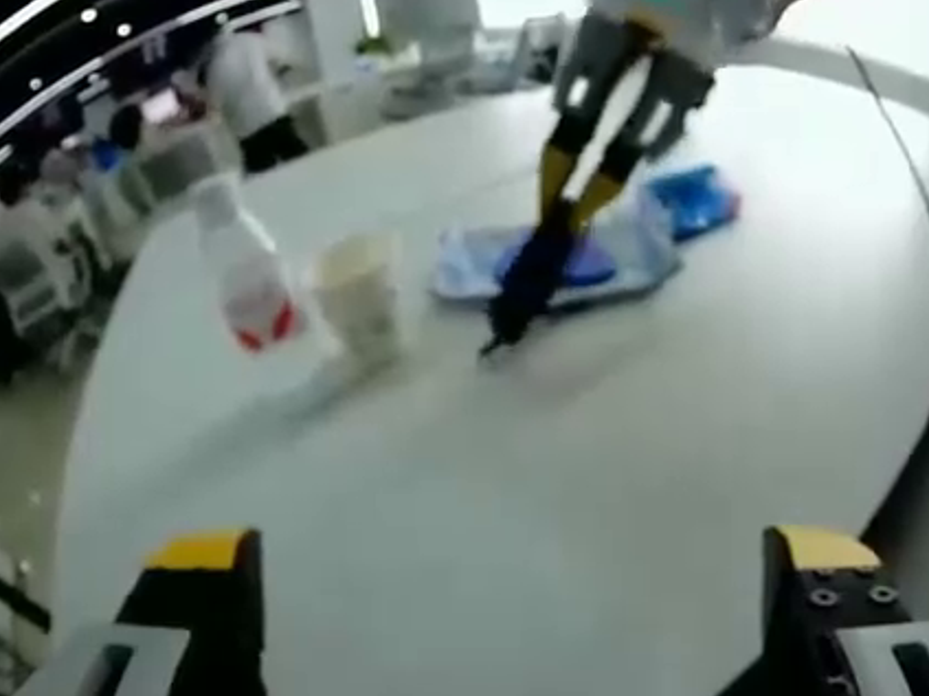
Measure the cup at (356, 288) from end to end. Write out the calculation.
True size ≈ 9.9 cm
Opposite edges: (352, 237), (362, 366)
Size in the image = √((362 − 352)² + (366 − 237)²) = 129 px
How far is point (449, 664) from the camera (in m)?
0.180
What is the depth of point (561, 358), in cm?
33.4
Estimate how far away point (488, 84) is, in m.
2.462
